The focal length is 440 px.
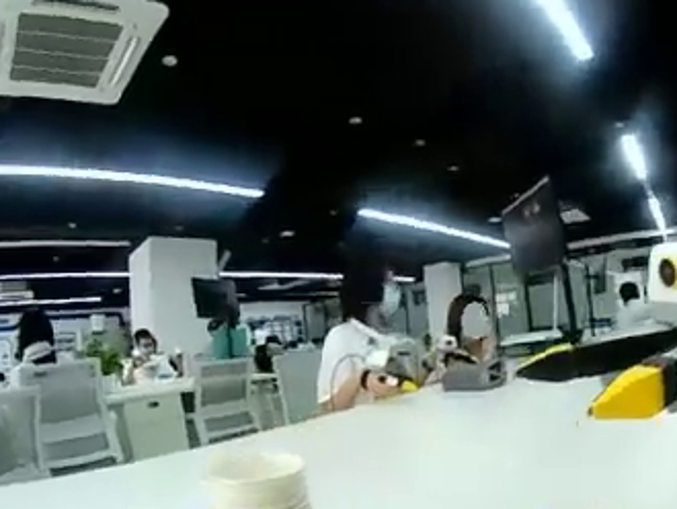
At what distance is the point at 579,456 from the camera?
52.5 cm

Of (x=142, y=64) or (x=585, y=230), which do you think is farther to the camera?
(x=585, y=230)

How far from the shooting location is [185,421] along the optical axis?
8.856ft

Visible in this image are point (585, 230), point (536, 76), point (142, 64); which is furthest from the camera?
point (585, 230)

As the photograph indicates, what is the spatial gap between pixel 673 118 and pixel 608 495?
14.187ft

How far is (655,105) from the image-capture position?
119.02 inches

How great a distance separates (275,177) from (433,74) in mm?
2127

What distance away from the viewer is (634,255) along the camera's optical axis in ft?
15.709

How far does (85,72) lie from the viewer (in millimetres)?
2058

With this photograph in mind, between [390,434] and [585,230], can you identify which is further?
[585,230]

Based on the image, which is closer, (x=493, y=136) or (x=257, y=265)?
(x=493, y=136)

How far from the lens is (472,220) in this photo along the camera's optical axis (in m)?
5.748

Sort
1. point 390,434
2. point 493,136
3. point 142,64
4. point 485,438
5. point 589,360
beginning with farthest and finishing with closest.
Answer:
point 493,136 → point 142,64 → point 390,434 → point 485,438 → point 589,360

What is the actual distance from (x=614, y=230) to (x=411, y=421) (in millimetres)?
5280

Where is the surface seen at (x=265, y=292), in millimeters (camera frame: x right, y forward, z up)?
(-1063, 6266, -529)

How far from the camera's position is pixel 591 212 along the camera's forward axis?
5133 millimetres

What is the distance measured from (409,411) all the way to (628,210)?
17.656 feet

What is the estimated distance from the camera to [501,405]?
0.990 metres

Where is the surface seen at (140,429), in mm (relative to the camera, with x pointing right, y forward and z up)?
(-1377, 2544, -1097)

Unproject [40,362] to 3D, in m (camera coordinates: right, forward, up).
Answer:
(-1.658, 1.915, -0.485)

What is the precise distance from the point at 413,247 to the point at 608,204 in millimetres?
2814

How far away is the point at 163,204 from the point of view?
489.3cm

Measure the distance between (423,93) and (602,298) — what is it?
122.08 inches
